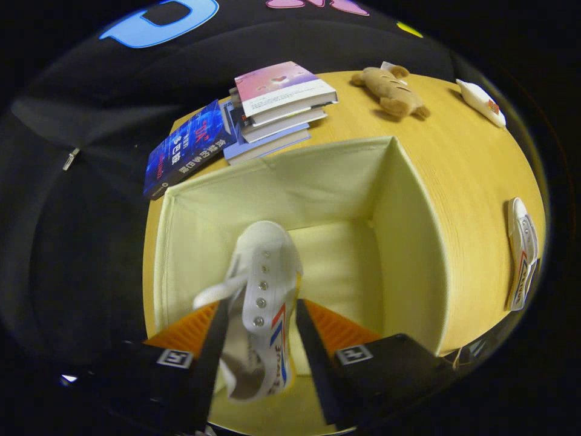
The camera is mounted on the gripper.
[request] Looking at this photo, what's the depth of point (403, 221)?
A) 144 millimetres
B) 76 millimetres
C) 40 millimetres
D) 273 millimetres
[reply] A
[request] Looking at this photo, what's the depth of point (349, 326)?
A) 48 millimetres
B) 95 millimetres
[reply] B
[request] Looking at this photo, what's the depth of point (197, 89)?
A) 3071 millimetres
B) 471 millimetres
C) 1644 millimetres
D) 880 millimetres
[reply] B
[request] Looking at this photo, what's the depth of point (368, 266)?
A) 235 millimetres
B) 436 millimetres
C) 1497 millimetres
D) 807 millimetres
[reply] A
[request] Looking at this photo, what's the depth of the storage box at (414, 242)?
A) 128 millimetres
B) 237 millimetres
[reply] A
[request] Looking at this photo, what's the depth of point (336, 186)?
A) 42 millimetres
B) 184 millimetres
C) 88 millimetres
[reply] B
